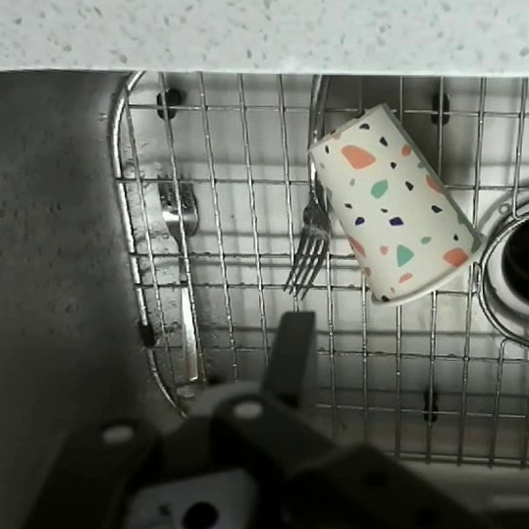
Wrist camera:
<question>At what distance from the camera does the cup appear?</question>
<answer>17.2 in</answer>
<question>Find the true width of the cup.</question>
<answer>2.7 in</answer>
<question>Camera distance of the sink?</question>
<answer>17.4 in</answer>
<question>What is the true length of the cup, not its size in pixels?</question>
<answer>4.5 in</answer>
